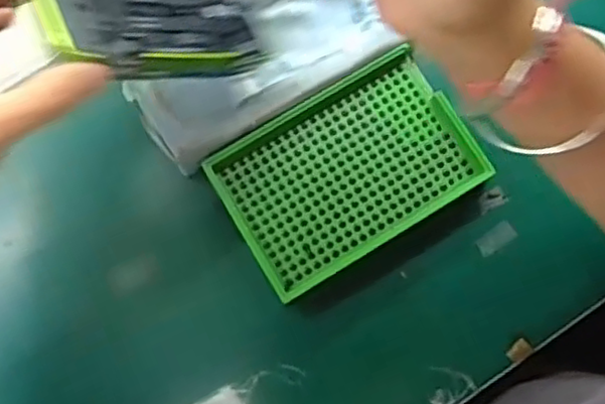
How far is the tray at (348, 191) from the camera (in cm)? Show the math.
Edge pixels: (241, 235), (452, 106)
Real size ≈ 14.3 cm
Apparent size = √((452 - 241)² + (235 - 106)²) = 247 px
Focal length ≈ 670 px
Distance from the camera = focal length × real size / apparent size = 670 × 14.3 / 247 = 38.8 cm
